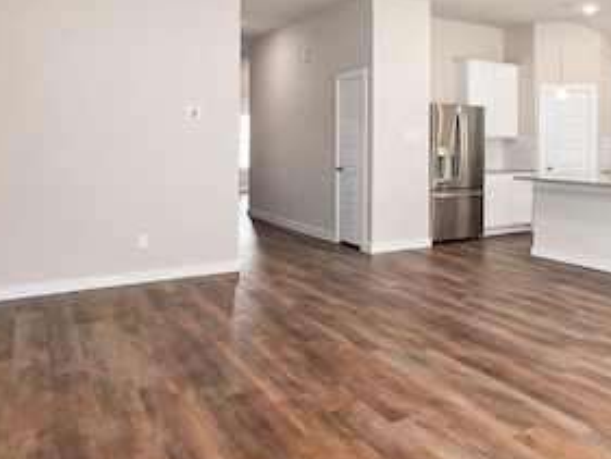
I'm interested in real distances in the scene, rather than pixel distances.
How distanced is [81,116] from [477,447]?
14.2ft

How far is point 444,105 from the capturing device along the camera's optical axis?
727 cm

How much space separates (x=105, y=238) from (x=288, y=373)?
2759 mm

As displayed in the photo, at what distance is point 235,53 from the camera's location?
19.2 feet

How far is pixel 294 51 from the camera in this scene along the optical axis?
28.1 ft

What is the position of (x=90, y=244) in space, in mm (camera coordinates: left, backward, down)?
(1783, -5659, 80)

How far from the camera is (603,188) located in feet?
17.6

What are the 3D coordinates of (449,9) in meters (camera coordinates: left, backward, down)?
(-1.90, -7.34, -2.93)

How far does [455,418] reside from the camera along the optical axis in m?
2.90

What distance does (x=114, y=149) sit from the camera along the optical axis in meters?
5.60

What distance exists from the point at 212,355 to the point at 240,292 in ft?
4.86

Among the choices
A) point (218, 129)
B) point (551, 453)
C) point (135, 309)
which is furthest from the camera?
point (218, 129)

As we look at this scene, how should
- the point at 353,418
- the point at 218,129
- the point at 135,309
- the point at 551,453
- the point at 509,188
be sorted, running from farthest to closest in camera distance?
the point at 509,188 → the point at 218,129 → the point at 135,309 → the point at 353,418 → the point at 551,453

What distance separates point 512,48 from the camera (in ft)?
27.2

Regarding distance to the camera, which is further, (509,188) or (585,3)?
(509,188)

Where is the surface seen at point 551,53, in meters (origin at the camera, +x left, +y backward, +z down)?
(-3.57, -7.82, -2.55)

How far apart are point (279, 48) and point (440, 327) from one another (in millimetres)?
6103

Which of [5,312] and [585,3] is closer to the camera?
[5,312]

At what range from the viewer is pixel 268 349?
4.00m

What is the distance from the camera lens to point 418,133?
703 cm

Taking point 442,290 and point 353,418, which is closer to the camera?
point 353,418

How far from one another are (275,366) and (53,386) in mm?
1154

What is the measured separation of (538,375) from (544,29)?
6.21m
